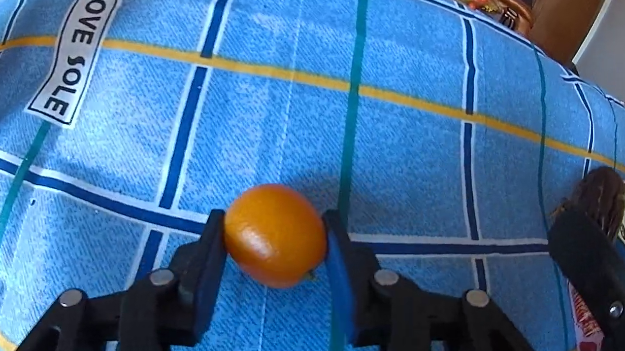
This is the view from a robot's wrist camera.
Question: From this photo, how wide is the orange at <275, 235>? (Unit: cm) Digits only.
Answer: 3.6

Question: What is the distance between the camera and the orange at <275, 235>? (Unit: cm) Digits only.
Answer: 9.5

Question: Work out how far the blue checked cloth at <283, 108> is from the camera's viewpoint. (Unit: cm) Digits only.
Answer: 14.8

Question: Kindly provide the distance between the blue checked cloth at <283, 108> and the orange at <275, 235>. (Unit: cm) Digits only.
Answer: 7.0

